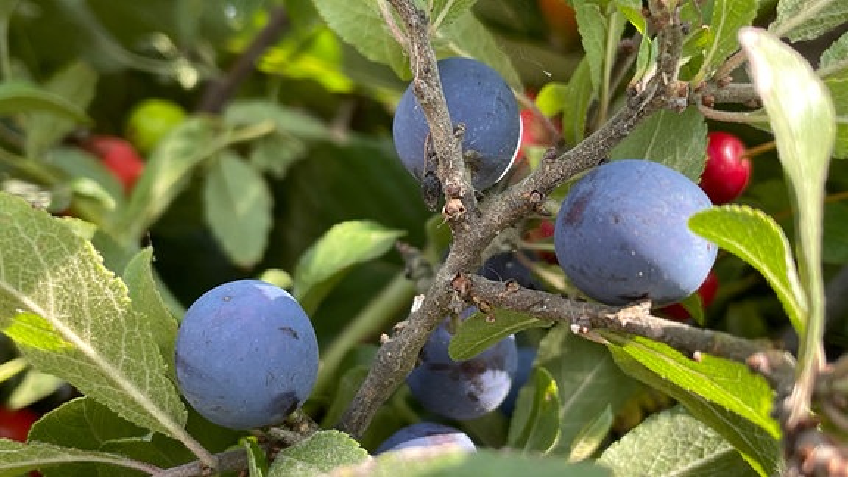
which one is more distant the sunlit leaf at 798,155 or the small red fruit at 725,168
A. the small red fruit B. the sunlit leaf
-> A
